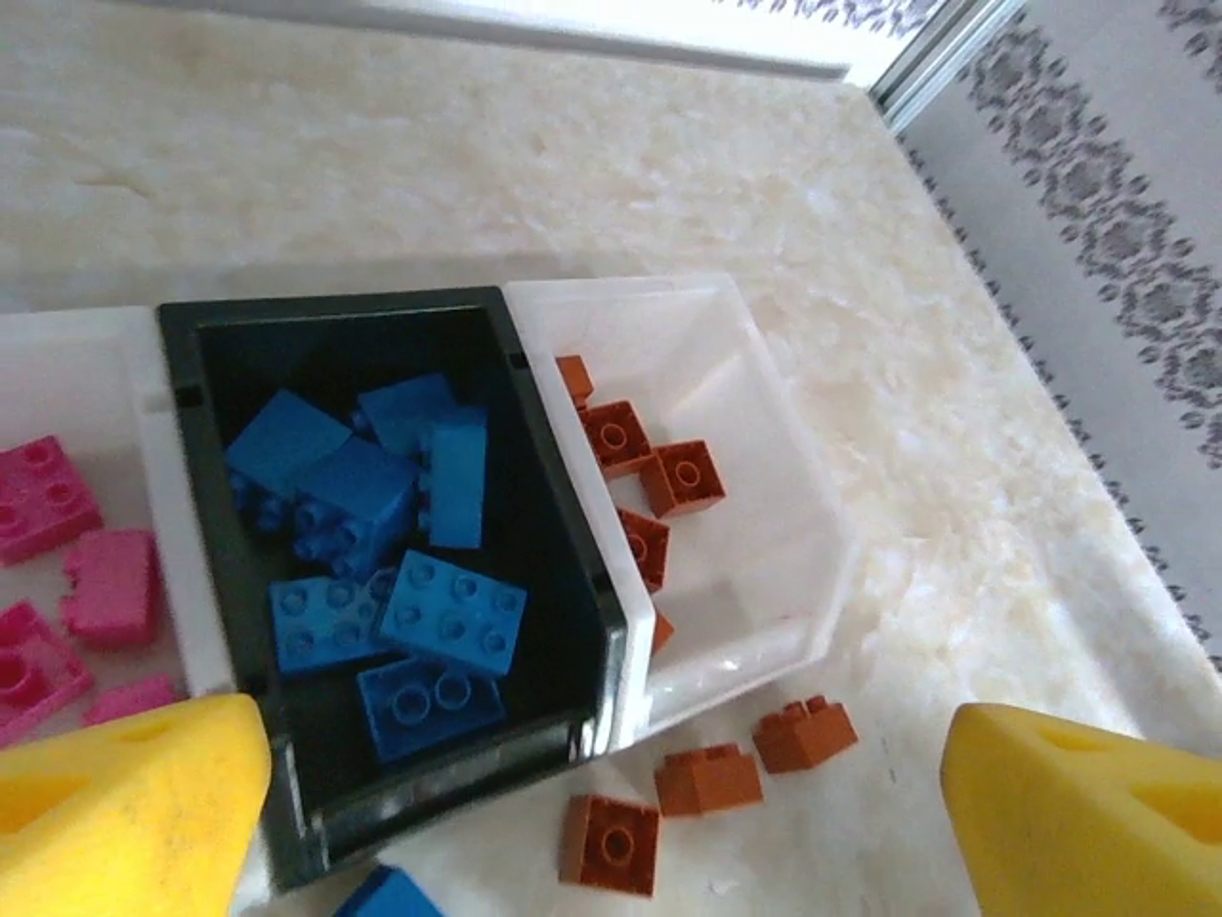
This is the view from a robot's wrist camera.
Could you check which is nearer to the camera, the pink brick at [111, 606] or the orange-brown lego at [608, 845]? the pink brick
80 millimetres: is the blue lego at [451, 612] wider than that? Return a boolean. false
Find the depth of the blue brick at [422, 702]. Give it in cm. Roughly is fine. approx. 27 centimetres
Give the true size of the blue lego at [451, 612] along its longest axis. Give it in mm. approx. 46 millimetres
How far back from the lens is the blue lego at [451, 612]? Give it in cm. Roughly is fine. approx. 27 centimetres
